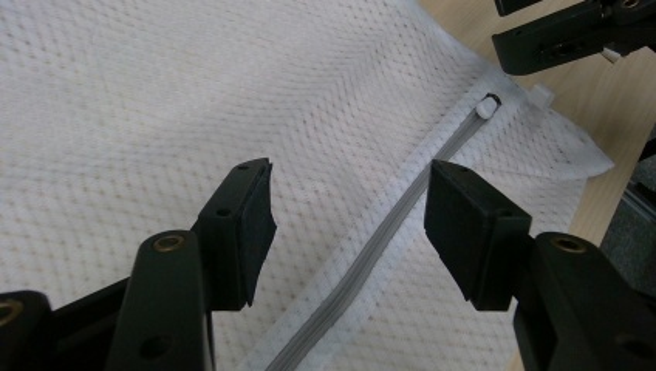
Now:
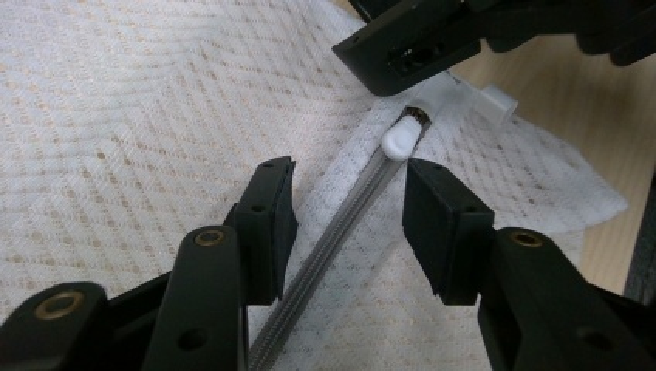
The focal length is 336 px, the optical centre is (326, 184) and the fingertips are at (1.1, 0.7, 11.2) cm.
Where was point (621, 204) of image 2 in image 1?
[610, 165]
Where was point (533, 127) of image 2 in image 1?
[561, 117]
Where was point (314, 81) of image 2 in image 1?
[433, 74]
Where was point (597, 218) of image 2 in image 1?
[595, 172]
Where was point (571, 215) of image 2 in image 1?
[580, 169]
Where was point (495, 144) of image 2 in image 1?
[537, 124]
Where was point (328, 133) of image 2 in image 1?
[440, 103]
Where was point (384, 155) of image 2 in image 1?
[476, 115]
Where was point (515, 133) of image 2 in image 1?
[550, 119]
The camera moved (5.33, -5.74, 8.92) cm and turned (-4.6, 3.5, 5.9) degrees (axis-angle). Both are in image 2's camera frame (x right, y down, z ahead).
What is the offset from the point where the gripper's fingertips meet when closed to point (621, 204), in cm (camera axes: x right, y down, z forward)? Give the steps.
In image 1: (610, 165)
Lens distortion: small
Without the rotation = (610, 165) rotated by (4.6, -3.5, -5.9) degrees = (575, 112)
Shift in y = 112 − 204 = -92 px
Pixels from centre = 112 − 184 = -72 px
Depth = (focal length × move down − pixels from centre × move ahead) ÷ shift = (336 × (-5.74) − (-72) × 8.92) ÷ (-92) = (-1928.64 − (-642.24)) ÷ (-92) = -1286.4 ÷ (-92) = 14.0 cm
Right of the camera = (x − centre x) × depth ÷ focal length = (621 − 326) × 14.0 ÷ 336 = 12.3 cm
Down from the camera = (y − centre y) × depth ÷ focal length = (204 − 184) × 14.0 ÷ 336 = 0.8 cm
Offset = (right, down, depth) − fingertips = (12.3, 0.8, 14.0) − (1.1, 0.7, 11.2) = (11.2, 0.1, 2.8) cm
Is that point where the fingertips would close? no
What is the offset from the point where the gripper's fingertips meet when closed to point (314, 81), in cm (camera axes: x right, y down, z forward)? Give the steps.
In image 1: (433, 74)
Lens distortion: small
Without the rotation = (433, 74) rotated by (4.6, -3.5, -5.9) degrees = (400, 36)
Shift in x = 400 − 314 = 86 px
Pixels from centre = 400 − 326 = 74 px
Depth = (focal length × move right − pixels from centre × move ahead) ÷ shift = (336 × 5.33 − 74 × 8.92) ÷ 86 = (1790.88 − 660.08) ÷ 86 = 1130.8 ÷ 86 = 13.1 cm
Right of the camera = (x − centre x) × depth ÷ focal length = (314 − 326) × 13.1 ÷ 336 = -0.5 cm
Down from the camera = (y − centre y) × depth ÷ focal length = (81 − 184) × 13.1 ÷ 336 = -4.0 cm
Offset = (right, down, depth) − fingertips = (-0.5, -4.0, 13.1) − (1.1, 0.7, 11.2) = (-1.6, -4.7, 1.9) cm
Is that point where the fingertips would close? no
